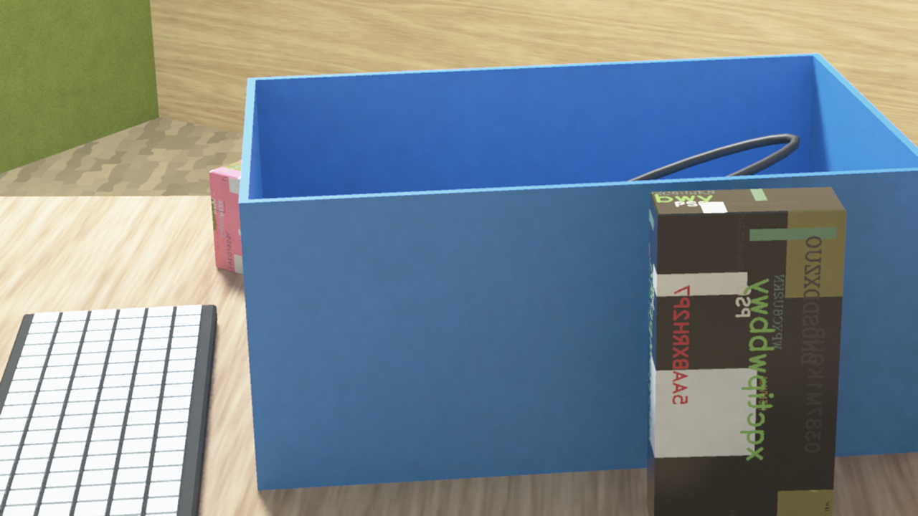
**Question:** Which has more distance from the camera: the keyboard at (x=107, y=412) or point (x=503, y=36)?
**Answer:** Point (x=503, y=36)

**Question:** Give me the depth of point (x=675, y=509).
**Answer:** 1007 millimetres

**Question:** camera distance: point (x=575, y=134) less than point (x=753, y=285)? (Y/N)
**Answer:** N

